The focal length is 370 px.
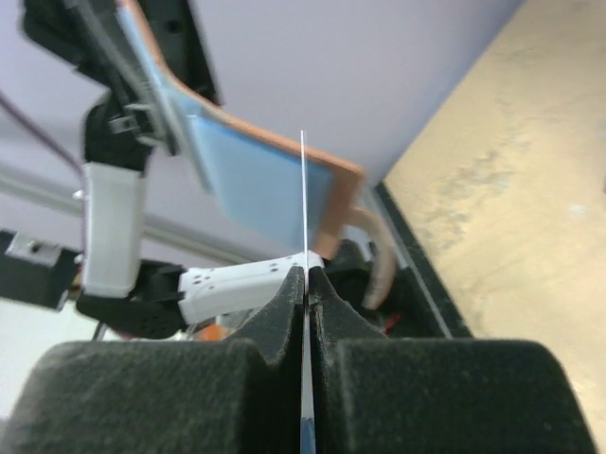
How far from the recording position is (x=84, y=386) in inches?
1.26

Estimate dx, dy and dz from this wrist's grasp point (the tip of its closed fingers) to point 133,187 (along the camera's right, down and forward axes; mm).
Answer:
(-177, -60, 223)

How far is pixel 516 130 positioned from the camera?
50.6 cm

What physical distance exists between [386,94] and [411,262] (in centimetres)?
31.0

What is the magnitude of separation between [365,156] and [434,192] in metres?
0.192

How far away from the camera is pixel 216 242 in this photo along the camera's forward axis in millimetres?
843

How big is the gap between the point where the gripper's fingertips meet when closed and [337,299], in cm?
4.7

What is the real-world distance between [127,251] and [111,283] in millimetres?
53

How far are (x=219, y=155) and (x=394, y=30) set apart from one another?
1.853 feet

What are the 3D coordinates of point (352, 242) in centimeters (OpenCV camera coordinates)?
(6.4, 1.5, 54.6)

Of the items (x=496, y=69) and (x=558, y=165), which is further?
(x=496, y=69)

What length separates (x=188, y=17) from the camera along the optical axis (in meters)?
0.249

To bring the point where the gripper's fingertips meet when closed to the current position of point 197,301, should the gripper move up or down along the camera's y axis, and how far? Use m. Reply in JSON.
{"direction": "down", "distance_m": 0.074}

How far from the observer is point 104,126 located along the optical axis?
32.2cm

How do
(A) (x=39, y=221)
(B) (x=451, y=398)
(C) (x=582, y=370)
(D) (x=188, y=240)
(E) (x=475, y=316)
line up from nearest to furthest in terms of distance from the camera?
(B) (x=451, y=398) < (C) (x=582, y=370) < (E) (x=475, y=316) < (D) (x=188, y=240) < (A) (x=39, y=221)

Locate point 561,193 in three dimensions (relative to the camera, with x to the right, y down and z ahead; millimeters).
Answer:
(290, -44, 422)

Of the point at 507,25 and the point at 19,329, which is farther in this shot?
the point at 19,329

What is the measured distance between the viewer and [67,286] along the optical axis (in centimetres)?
110.4

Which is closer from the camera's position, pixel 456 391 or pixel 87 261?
pixel 456 391

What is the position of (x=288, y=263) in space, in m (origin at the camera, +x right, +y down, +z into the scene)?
(-0.029, 0.043, 0.515)

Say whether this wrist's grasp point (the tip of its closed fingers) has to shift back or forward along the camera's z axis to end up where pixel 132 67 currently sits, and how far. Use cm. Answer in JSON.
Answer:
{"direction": "forward", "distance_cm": 6.6}

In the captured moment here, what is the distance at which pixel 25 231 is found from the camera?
949 millimetres

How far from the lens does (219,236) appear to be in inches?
32.83

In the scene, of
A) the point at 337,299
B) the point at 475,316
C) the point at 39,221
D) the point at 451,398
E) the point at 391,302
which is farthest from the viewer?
the point at 39,221

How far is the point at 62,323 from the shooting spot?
2.539 meters

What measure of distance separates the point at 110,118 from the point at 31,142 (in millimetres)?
445

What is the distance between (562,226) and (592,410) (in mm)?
186
